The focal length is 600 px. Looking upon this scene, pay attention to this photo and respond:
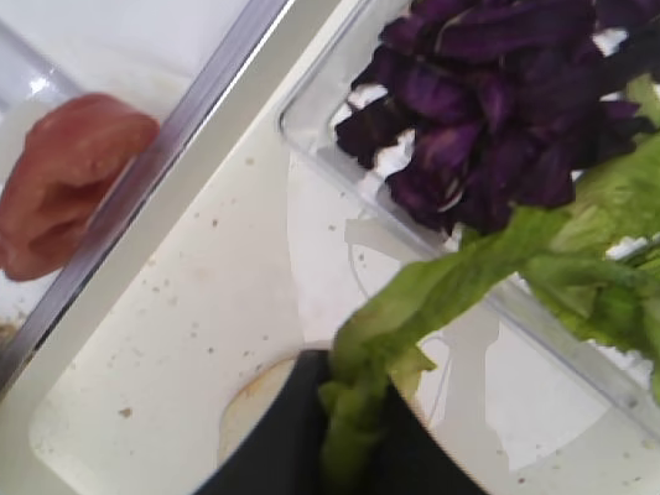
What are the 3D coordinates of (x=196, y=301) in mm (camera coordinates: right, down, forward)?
(-63, 25, 286)

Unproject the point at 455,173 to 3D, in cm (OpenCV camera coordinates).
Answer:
(4.8, -2.9, 23.2)

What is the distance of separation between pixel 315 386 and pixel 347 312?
0.563 feet

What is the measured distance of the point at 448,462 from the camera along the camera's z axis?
80 millimetres

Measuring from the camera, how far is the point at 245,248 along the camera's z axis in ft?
0.907

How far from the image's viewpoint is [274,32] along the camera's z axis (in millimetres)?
234

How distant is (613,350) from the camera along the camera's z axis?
24.9 cm

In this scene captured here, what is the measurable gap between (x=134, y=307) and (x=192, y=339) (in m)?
0.032

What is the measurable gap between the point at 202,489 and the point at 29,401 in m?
0.269

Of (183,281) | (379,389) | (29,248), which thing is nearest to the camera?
(379,389)

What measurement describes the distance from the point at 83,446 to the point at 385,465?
0.276 meters

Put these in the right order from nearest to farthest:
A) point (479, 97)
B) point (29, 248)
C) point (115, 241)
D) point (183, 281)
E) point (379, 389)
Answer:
1. point (379, 389)
2. point (479, 97)
3. point (29, 248)
4. point (115, 241)
5. point (183, 281)

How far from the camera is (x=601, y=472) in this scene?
0.260m

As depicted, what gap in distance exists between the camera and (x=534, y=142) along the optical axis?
22.7 cm

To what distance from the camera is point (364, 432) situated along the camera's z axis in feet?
0.287

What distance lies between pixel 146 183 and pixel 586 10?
18.1cm

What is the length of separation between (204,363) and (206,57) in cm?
14.0

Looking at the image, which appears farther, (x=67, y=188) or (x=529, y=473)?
(x=529, y=473)

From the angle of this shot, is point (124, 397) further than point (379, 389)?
Yes

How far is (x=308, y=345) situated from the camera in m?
0.278

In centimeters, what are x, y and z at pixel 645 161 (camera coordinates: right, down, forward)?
(11.5, -3.1, 21.8)

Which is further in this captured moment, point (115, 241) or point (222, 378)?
point (222, 378)

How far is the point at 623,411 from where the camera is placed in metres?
0.253
